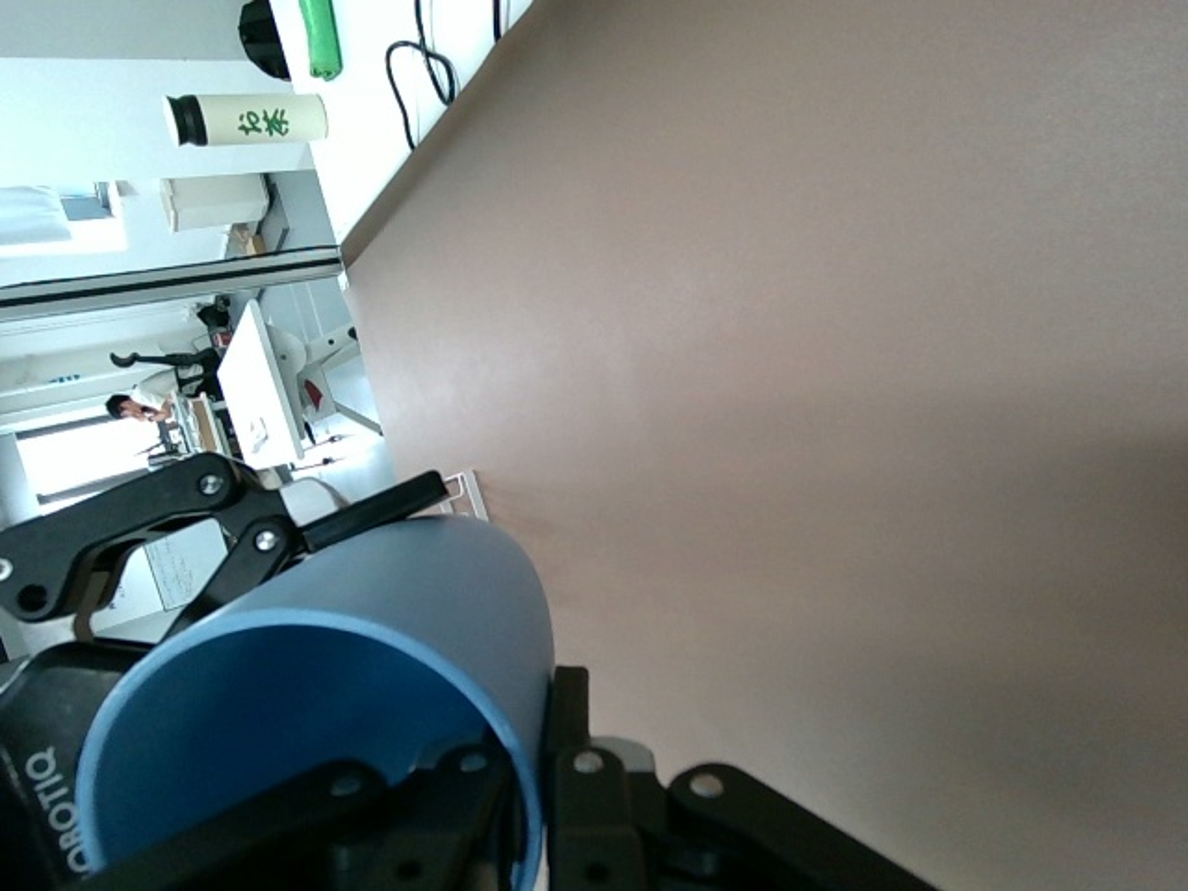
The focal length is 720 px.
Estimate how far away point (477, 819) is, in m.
0.101
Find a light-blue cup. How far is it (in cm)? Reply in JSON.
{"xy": [310, 685], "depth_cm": 17.3}
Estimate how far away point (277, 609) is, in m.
0.110
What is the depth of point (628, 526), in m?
0.667
